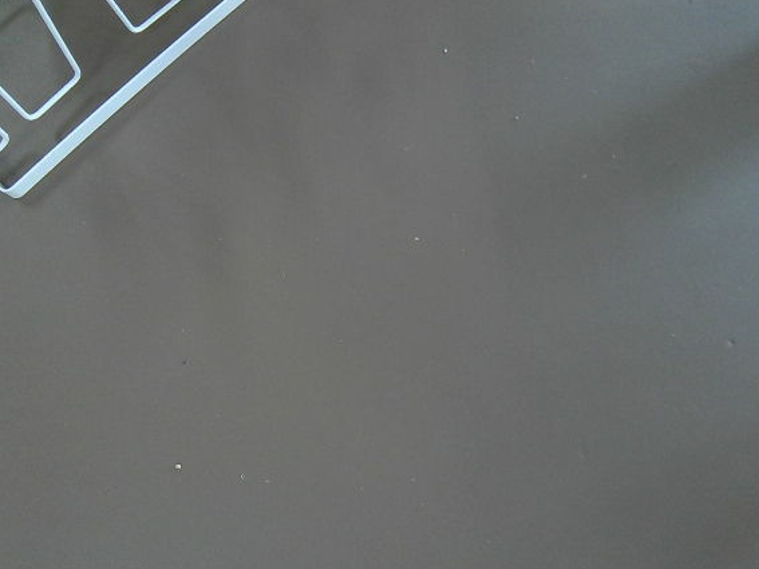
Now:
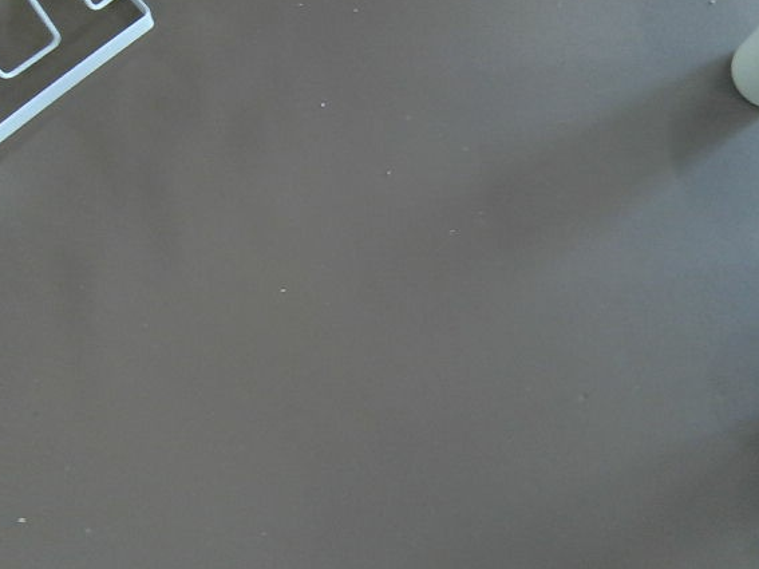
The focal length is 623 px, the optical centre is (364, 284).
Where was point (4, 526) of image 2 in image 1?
[158, 474]
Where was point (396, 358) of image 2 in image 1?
[533, 304]
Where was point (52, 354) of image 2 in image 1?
[195, 305]
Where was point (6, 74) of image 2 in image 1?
[135, 28]
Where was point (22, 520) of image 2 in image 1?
[178, 466]
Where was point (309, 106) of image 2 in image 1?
[433, 51]
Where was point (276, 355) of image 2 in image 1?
[412, 303]
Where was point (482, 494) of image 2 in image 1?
[626, 440]
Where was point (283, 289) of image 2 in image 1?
[416, 237]
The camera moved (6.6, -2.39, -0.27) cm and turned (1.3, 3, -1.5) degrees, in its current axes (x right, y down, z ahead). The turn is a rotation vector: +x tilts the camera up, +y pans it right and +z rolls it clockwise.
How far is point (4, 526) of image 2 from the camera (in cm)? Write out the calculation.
Match in image 1: (158, 474)
Lens distortion: small
With the camera's turn undone = (158, 474) rotated by (-1.3, -3, 1.5) degrees = (114, 487)
Shift in x = 114 - 4 = 110 px
Pixels from centre = 114 - 364 = -250 px
Depth = (focal length × move right - pixels from centre × move ahead) / shift = (623 × 6.6 - (-250) × (-0.27)) / 110 = (4111.8 - 67.5) / 110 = 4044.3 / 110 = 36.8 cm
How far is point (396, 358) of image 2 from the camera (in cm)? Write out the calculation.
Match in image 1: (533, 304)
Lens distortion: small
With the camera's turn undone = (533, 304) rotated by (-1.3, -3, 1.5) degrees = (498, 322)
Shift in x = 498 - 396 = 102 px
Pixels from centre = 498 - 364 = 134 px
Depth = (focal length × move right - pixels from centre × move ahead) / shift = (623 × 6.6 - 134 × (-0.27)) / 102 = (4111.8 - (-36.18)) / 102 = 4147.98 / 102 = 40.7 cm
